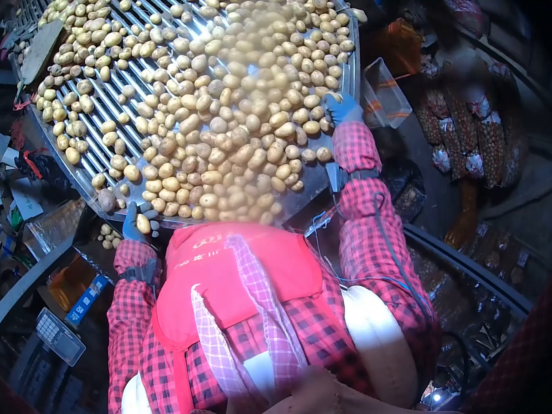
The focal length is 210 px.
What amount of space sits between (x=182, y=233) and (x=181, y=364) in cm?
39.8

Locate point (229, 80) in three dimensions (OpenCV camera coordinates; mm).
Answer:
(-111, -318, 454)

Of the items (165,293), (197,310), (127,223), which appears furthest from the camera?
(127,223)

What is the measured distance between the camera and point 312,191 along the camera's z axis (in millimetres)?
660

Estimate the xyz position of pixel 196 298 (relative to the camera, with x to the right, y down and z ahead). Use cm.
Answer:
(-8.2, 9.6, 19.7)

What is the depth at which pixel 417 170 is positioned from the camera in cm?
135.0

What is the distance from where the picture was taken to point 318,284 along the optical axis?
0.760 ft

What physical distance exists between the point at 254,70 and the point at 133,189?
18.43 inches

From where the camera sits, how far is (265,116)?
50.0cm

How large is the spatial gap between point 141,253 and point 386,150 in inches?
66.70

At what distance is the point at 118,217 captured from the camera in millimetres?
473

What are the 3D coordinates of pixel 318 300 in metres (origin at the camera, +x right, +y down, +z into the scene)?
(0.047, 0.100, 0.210)

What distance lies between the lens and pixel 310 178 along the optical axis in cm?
64.2

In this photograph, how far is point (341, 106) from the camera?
45.3 centimetres

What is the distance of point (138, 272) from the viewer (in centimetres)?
38.9

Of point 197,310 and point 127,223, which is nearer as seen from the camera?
point 197,310

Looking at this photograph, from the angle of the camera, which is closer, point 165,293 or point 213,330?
point 213,330

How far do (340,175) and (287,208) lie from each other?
0.832ft

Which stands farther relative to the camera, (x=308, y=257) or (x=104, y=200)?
(x=104, y=200)

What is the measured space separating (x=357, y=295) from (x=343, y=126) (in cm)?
35.6

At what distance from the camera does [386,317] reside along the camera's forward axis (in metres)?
0.19

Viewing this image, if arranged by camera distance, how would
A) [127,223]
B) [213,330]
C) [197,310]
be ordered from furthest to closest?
1. [127,223]
2. [197,310]
3. [213,330]

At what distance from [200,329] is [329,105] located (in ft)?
1.67
